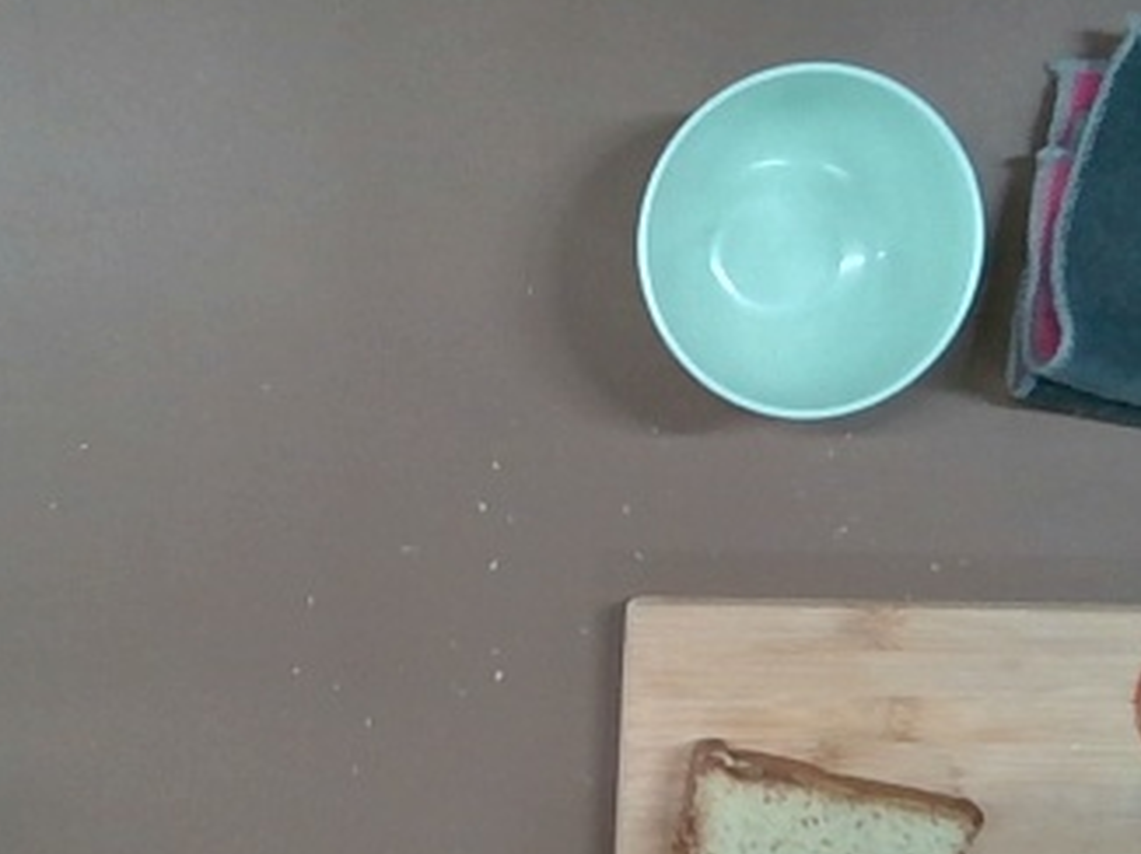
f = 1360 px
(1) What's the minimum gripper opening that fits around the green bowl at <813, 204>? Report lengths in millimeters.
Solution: About 119 millimeters.
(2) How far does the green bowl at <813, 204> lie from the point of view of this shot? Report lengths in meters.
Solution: About 0.499 meters.
